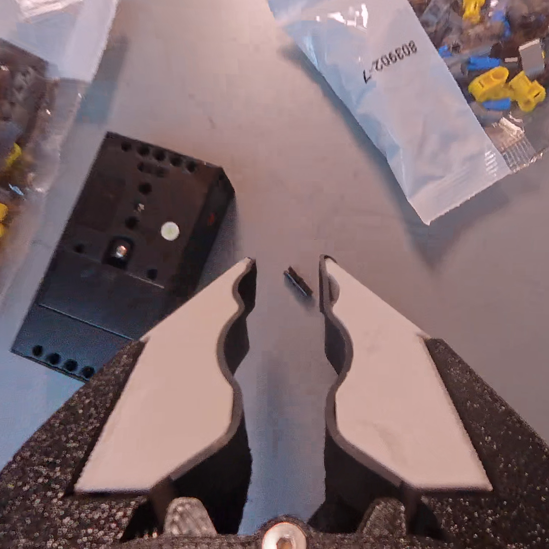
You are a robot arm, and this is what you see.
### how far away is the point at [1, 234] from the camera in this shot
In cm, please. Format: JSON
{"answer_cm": 19}

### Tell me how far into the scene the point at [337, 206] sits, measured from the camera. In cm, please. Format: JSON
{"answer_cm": 18}

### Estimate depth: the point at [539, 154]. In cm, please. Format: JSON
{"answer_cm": 17}

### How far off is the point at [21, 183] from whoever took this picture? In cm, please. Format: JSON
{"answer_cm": 19}

